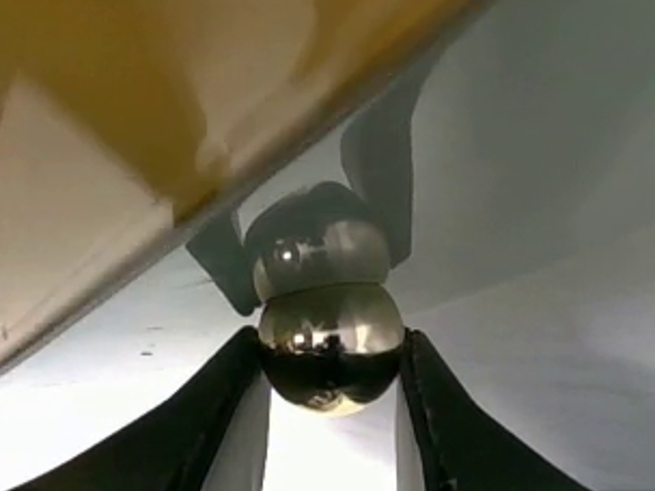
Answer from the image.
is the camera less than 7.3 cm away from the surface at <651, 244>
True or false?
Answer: false
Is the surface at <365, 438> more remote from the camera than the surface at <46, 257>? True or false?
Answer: true
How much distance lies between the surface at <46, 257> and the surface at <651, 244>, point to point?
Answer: 10.6 cm
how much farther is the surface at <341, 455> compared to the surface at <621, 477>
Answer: 8.3 cm
